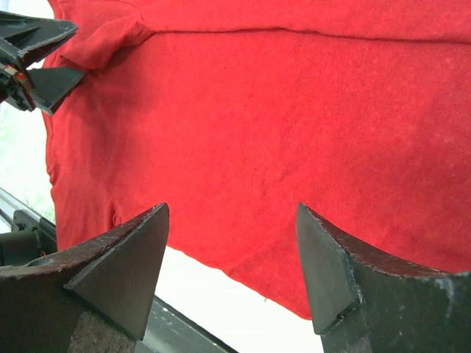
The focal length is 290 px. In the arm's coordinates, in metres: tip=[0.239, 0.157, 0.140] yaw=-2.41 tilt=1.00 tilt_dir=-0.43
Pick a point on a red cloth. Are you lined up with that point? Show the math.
Red cloth: at (231, 112)
Spot straight below the gripper: (314, 196)
Gap right in the image ≈ -0.086 m
Gap up in the image ≈ 0.084 m
Image right, in the arm's axes = (cos(yaw), sin(yaw)) = (cos(-2.41), sin(-2.41)) = (-0.744, -0.668)
Image up, in the arm's axes = (-sin(yaw), cos(yaw)) = (0.668, -0.744)
Move = gap right * image right + gap up * image up = -0.086 * (-0.744, -0.668) + 0.084 * (0.668, -0.744) = (0.120, -0.005) m
Target = tip + move = (0.239, 0.157) + (0.120, -0.005) = (0.359, 0.152) m
Distance to move = sqrt(0.120^2 + (-0.005)^2) = 0.120 m
Lined up (within 0.02 m)? 0.120 >= 0.02, so no
